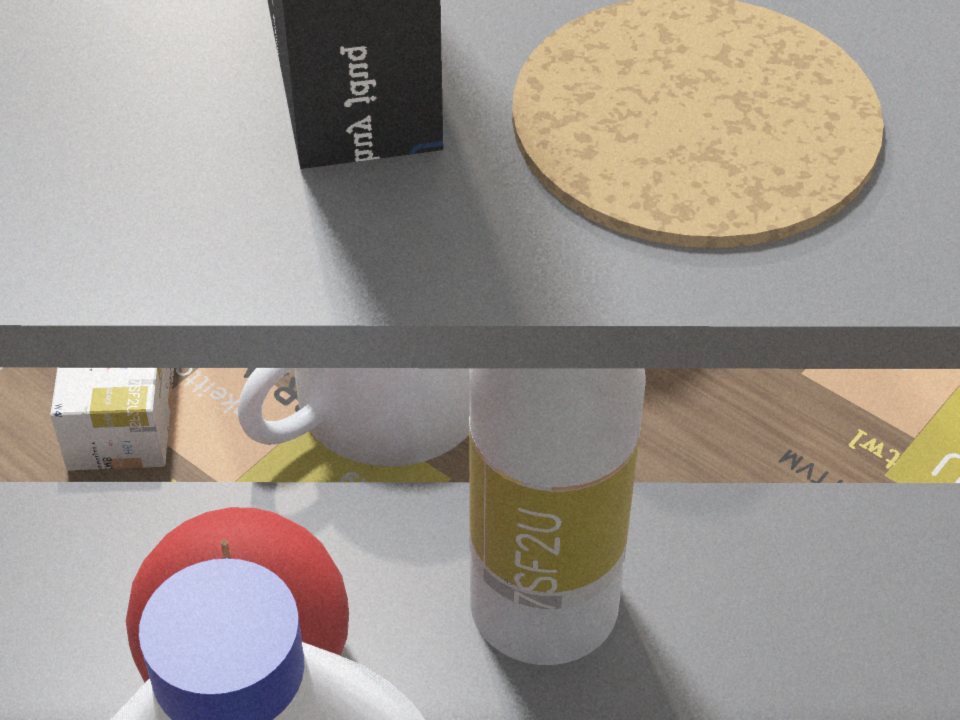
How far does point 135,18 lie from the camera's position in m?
0.47

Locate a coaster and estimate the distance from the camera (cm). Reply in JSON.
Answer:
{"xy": [697, 122], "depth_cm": 43.6}

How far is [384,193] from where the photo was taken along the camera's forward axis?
42.4 cm

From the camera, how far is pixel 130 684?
0.64 meters

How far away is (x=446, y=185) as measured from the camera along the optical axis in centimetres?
42.6

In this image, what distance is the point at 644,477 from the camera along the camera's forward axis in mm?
730

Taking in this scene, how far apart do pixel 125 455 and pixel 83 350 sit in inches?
13.10

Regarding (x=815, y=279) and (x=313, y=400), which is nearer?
(x=815, y=279)

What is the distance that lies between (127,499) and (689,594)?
238mm

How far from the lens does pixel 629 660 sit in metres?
0.65

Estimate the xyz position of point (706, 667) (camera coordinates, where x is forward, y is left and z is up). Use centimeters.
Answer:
(64.9, -8.8, -12.0)

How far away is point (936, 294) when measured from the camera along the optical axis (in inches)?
15.78

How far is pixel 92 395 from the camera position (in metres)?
0.71

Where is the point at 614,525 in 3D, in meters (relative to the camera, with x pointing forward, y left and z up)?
(0.596, -0.048, -0.059)

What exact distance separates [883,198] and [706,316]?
0.209ft

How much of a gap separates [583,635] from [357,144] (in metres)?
0.28

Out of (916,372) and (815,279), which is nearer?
(815,279)

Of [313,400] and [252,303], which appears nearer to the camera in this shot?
[252,303]
